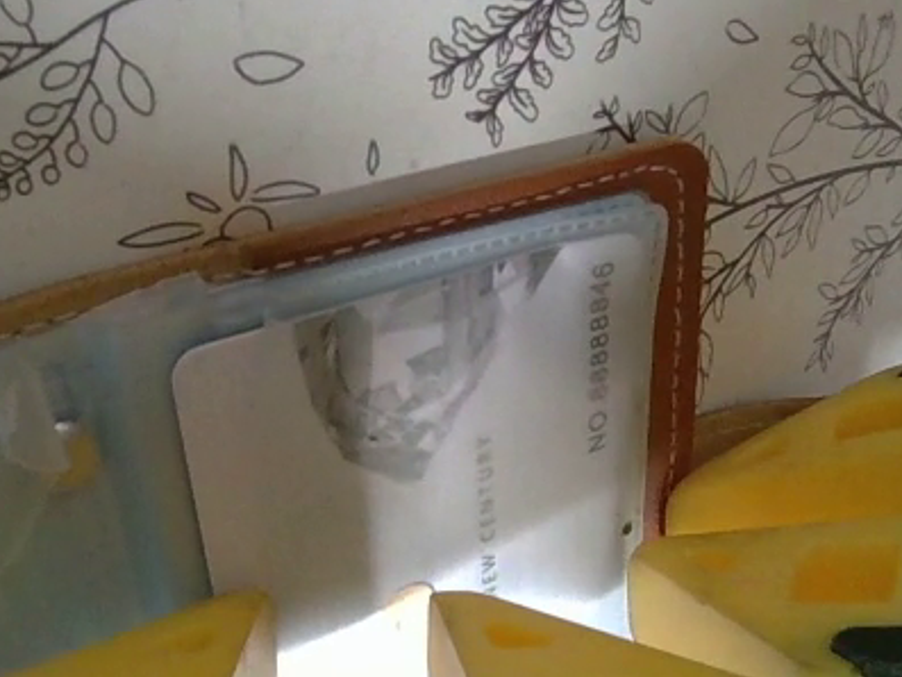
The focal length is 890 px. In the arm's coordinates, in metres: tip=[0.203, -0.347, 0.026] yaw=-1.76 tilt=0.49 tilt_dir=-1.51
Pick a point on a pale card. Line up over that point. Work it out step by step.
Pale card: pixel (491, 444)
Going straight down, the gripper lands at: (340, 610)
Offset right in the image ~ 0.020 m
Offset up in the image ~ 0.015 m
Image right, in the arm's axes = (cos(yaw), sin(yaw)) = (cos(-1.76), sin(-1.76)) = (-0.188, -0.982)
Image up, in the arm's axes = (-sin(yaw), cos(yaw)) = (0.982, -0.188)
Move = offset right * image right + offset up * image up = 0.020 * (-0.188, -0.982) + 0.015 * (0.982, -0.188) = (0.011, -0.022) m
Target = tip + move = (0.203, -0.347) + (0.011, -0.022) = (0.214, -0.369) m
Distance to move = sqrt(0.011**2 + (-0.022)**2) = 0.025 m
Lined up before moving (within 0.02 m)? 0.025 >= 0.02, so no
